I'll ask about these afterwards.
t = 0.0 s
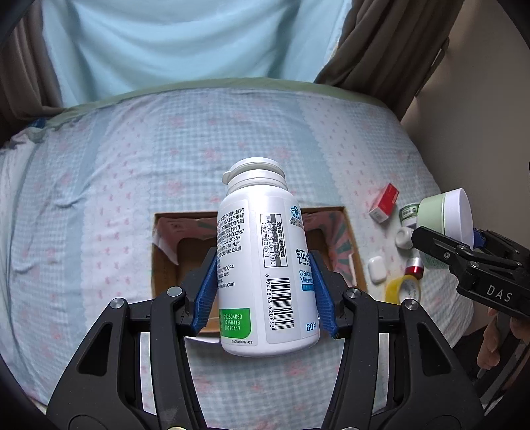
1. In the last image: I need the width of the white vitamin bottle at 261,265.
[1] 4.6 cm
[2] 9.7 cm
1
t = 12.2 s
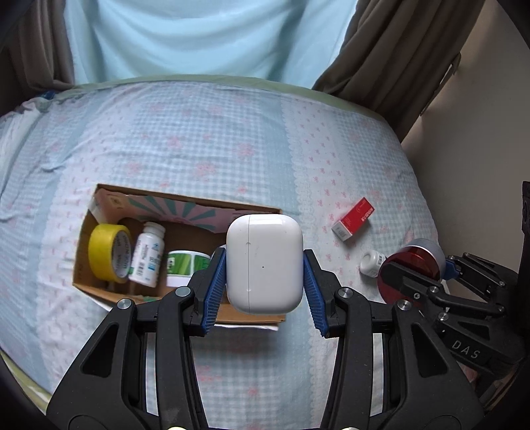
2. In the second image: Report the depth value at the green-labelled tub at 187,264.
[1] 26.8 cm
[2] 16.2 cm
1
